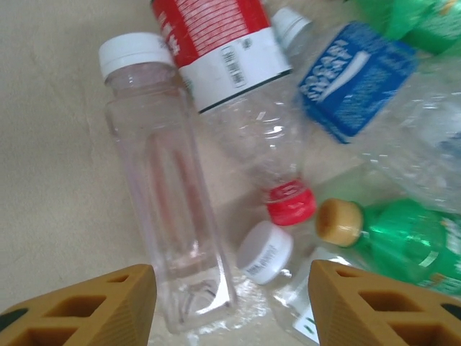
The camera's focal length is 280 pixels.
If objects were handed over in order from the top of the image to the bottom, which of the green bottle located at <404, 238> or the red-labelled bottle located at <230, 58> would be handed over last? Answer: The green bottle
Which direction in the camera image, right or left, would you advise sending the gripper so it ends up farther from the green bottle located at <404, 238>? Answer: Left
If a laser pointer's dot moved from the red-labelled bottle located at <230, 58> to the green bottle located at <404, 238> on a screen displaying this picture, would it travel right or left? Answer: Right
